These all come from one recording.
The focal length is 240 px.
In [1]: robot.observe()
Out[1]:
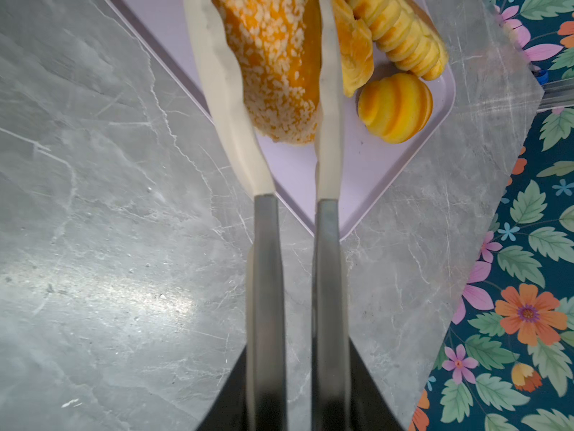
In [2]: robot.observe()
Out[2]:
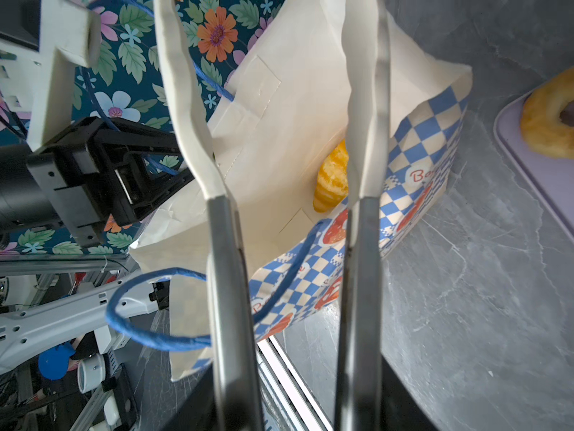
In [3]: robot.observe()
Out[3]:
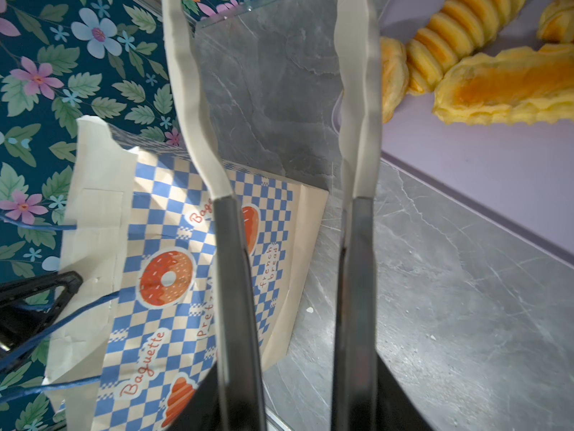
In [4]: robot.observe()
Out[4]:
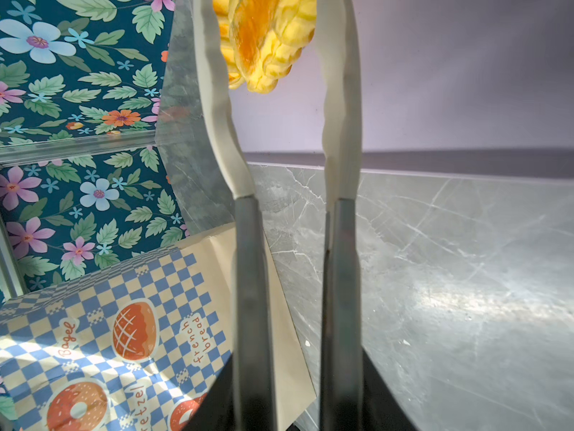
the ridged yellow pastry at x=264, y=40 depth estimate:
0.176m
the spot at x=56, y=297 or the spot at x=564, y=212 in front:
the spot at x=564, y=212
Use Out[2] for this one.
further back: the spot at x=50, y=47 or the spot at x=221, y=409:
the spot at x=50, y=47
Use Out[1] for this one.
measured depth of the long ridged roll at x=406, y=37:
0.219m
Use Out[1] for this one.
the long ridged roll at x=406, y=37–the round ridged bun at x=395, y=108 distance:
0.059m
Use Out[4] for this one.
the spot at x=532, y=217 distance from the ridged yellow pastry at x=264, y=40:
0.196m
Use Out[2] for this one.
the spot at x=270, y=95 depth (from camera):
0.224m
